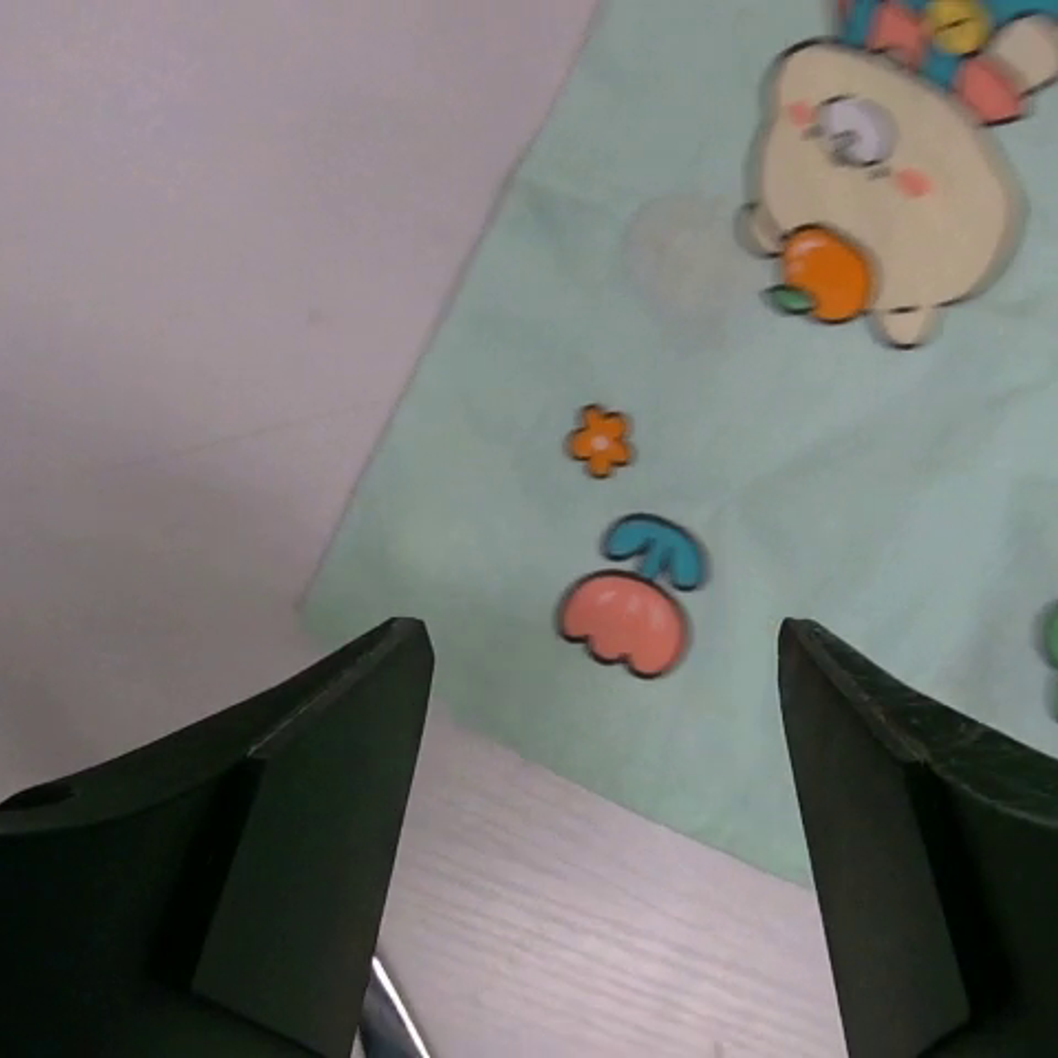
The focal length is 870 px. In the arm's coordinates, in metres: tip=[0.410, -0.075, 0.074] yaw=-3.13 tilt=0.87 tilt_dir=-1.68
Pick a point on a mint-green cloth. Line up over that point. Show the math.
Mint-green cloth: pixel (907, 497)
Going straight down, the gripper lands at: (575, 602)
Gap right in the image ~ 0.083 m
Gap up in the image ~ 0.025 m
Image right, in the arm's axes = (cos(yaw), sin(yaw)) = (cos(-3.13), sin(-3.13)) = (-1.000, -0.012)
Image up, in the arm's axes = (-sin(yaw), cos(yaw)) = (0.012, -1.000)
Move = gap right * image right + gap up * image up = 0.083 * (-1.000, -0.012) + 0.025 * (0.012, -1.000) = (-0.083, -0.026) m
Goal = tip + move = (0.410, -0.075) + (-0.083, -0.026) = (0.327, -0.101) m
Distance to move = sqrt((-0.083)**2 + (-0.026)**2) = 0.087 m
Lined up before the move (within 0.02 m)? 0.087 >= 0.02, so no
